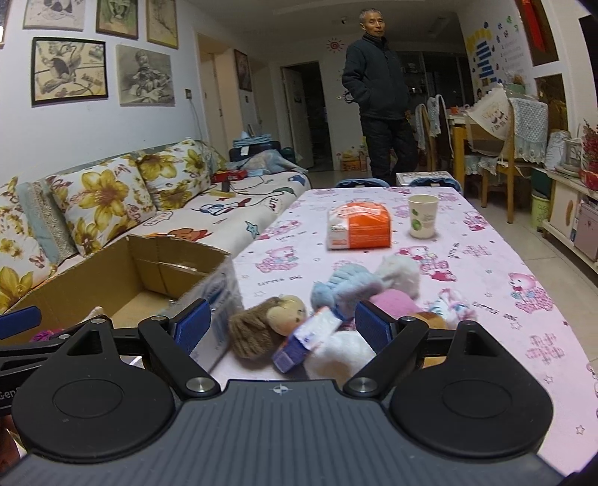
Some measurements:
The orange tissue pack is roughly 4.5in across.
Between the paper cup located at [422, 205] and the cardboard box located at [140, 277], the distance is 19.6in.
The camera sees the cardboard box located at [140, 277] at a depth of 15.2in.
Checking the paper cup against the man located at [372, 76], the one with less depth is the paper cup.
